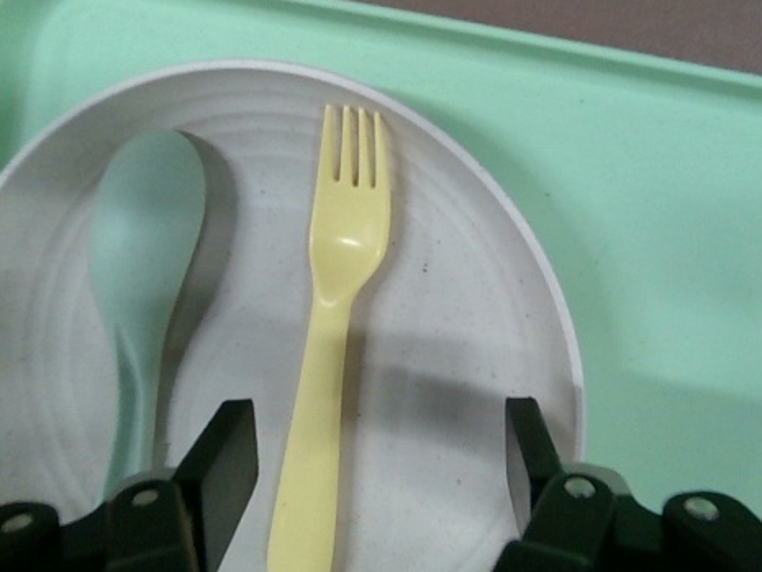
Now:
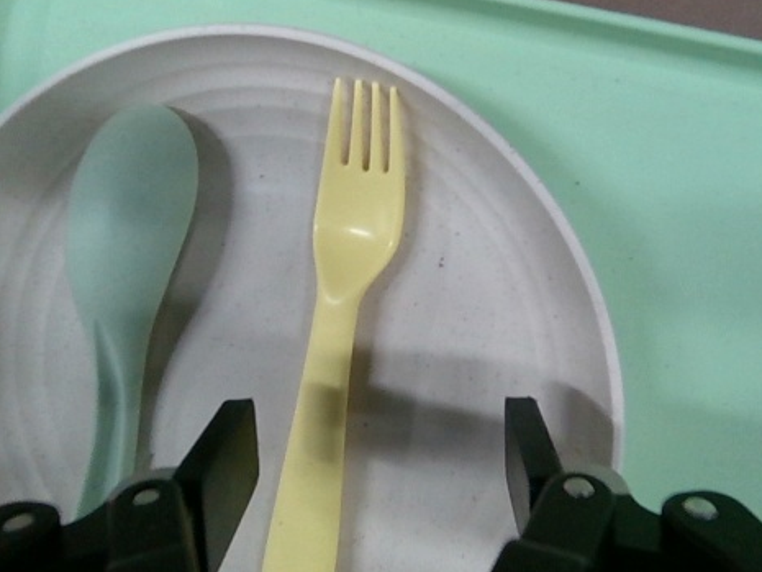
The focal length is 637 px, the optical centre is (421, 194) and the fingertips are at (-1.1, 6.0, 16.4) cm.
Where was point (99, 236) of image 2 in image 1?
[118, 248]
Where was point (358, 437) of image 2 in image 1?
[352, 426]
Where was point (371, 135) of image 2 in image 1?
[359, 155]
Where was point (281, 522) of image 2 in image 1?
[284, 503]
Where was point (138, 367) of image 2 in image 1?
[154, 366]
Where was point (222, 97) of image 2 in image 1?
[226, 121]
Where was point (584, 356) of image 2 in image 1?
[551, 352]
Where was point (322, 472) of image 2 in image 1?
[320, 458]
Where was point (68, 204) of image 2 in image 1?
[89, 219]
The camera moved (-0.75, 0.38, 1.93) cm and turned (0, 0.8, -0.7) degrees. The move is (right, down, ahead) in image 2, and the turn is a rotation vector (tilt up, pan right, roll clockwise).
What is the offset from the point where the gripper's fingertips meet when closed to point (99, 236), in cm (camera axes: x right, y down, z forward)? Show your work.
Match in image 1: (118, 248)
Lens distortion: small
Corrected for the turn = (118, 248) rotated by (0, -0.8, 0.7) degrees = (106, 245)
Parallax in y = 245 - 236 = 9 px, too small to triangulate
Depth by eye ~ 17.0 cm
Right of the camera = (x - centre x) * depth / focal length = (99 - 421) * 17.0 / 637 = -8.6 cm
Down from the camera = (y - centre y) * depth / focal length = (236 - 194) * 17.0 / 637 = 1.1 cm
Offset = (right, down, depth) - fingertips = (-8.6, 1.1, 17.0) - (-1.1, 6.0, 16.4) = (-7.5, -4.9, 0.6) cm
Between the fingers? no
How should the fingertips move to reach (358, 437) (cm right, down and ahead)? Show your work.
Match in image 1: (352, 426)
Lens distortion: small
Corrected for the turn = (352, 426) rotated by (0, -0.8, 0.7) degrees = (340, 425)
Parallax in x = 340 - 358 = -18 px
Pixels from centre = 340 - 421 = -81 px
Depth = (focal length * move right - pixels from centre * move ahead) / parallax = (637 * (-0.75) - (-81) * 1.93) / (-18) = (-477.75 - (-156.33)) / (-18) = -321.42 / (-18) = 17.9 cm
Right of the camera = (x - centre x) * depth / focal length = (358 - 421) * 17.9 / 637 = -1.8 cm
Down from the camera = (y - centre y) * depth / focal length = (437 - 194) * 17.9 / 637 = 6.8 cm
Offset = (right, down, depth) - fingertips = (-1.8, 6.8, 17.9) - (-1.1, 6.0, 16.4) = (-0.7, 0.8, 1.5) cm
Between the fingers? maybe
